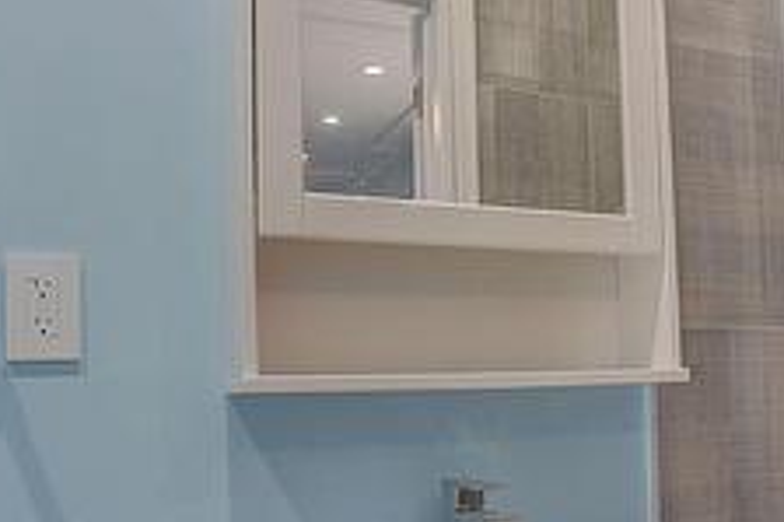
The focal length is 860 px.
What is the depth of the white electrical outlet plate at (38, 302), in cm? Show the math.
Edge pixels: (43, 252), (43, 365)
True size ≈ 11.9 cm
Apparent size = 365 - 252 = 113 px
Distance from the camera = focal length * true size / apparent size = 860 * 11.9 / 113 = 90.6 cm
